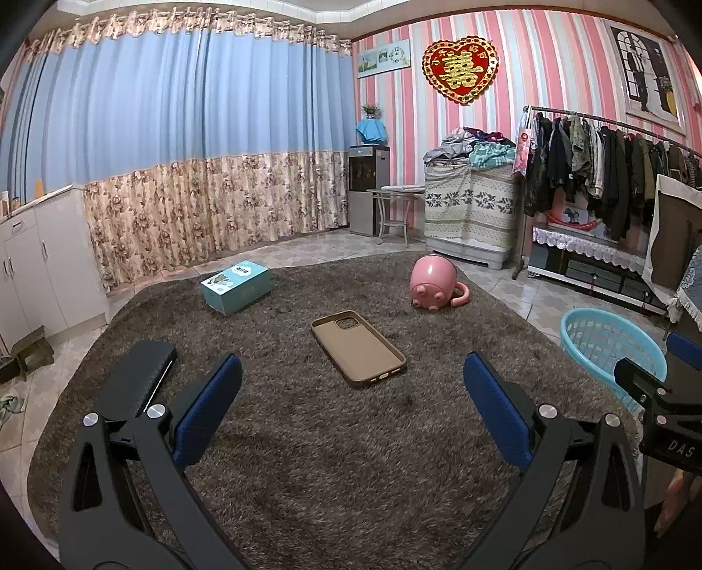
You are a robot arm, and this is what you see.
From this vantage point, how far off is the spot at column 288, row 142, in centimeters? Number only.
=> 248.6
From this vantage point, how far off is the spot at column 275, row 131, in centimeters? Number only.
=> 235.4
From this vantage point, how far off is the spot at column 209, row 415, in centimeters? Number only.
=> 7.1
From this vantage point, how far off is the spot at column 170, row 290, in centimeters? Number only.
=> 47.3
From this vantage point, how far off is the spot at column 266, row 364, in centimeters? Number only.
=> 31.5
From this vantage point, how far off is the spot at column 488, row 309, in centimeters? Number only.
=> 40.8
